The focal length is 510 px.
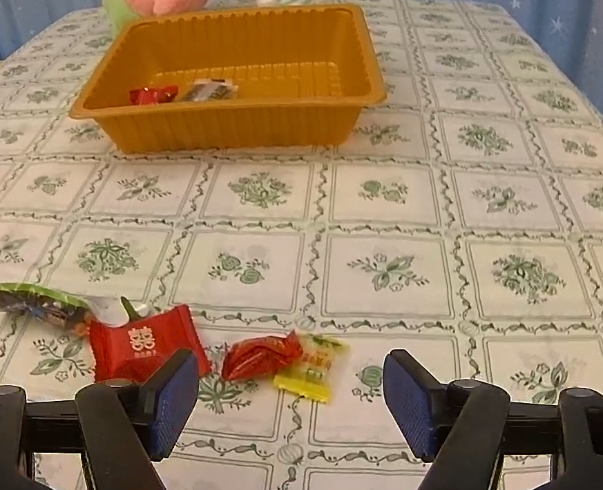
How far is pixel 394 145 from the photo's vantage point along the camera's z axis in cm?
45.2

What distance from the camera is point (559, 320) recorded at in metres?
0.304

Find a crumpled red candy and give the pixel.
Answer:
(262, 356)

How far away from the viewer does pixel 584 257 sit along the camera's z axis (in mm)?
343

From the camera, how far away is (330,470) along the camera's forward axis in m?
0.245

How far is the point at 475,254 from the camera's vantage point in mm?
351

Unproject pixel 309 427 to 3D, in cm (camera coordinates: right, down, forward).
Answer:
(0.5, 9.7, 26.4)

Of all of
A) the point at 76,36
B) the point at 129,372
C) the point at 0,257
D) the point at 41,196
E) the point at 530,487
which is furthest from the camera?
the point at 76,36

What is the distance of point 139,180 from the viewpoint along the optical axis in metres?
0.430

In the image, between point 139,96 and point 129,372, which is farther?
point 139,96

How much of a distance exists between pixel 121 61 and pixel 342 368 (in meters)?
0.395

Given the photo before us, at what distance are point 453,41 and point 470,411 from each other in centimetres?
65.1

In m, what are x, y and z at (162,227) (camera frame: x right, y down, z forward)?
(-0.106, -0.013, 0.385)

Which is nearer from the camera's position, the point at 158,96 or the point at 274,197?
the point at 274,197

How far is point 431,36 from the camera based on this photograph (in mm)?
642

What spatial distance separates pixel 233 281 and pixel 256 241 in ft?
0.136

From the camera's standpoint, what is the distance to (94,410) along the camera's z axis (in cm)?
8.2

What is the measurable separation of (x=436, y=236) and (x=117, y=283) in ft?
0.750

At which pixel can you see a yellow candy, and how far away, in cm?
(310, 365), 28.1 cm
